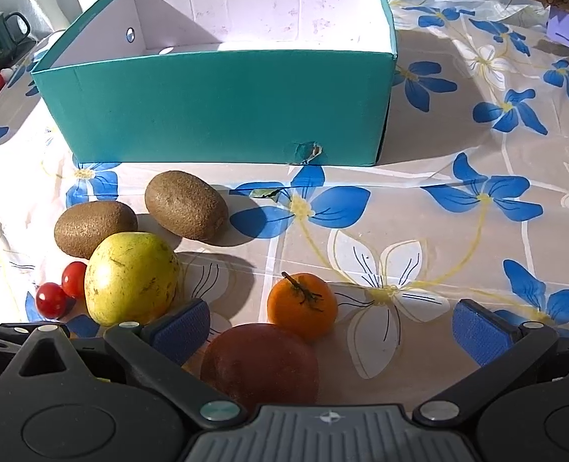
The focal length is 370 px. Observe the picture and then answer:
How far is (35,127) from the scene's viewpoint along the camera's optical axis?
14.31 inches

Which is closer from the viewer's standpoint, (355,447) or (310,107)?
(355,447)

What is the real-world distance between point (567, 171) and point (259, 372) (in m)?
0.341

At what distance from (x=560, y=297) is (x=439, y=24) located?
1.359ft

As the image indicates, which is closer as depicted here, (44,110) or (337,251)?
(337,251)

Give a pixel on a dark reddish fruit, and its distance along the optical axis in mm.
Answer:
(260, 364), 166 mm

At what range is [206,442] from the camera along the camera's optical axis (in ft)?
0.166

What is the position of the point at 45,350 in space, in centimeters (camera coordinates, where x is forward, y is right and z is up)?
(7.4, -5.9, -2.9)

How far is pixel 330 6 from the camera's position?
0.366 m

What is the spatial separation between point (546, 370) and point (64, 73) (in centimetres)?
32.2

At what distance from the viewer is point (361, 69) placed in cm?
22.0

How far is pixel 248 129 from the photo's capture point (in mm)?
274

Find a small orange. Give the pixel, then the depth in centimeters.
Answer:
(303,304), 20.3 centimeters

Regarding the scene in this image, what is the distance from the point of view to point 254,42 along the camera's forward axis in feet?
1.361

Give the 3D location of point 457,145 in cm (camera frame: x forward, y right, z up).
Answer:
(31.0, 15.8, 7.9)

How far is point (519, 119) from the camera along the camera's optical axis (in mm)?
322

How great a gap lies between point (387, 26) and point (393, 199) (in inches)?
5.37

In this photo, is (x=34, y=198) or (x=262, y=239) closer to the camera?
(x=262, y=239)

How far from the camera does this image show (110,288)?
196mm
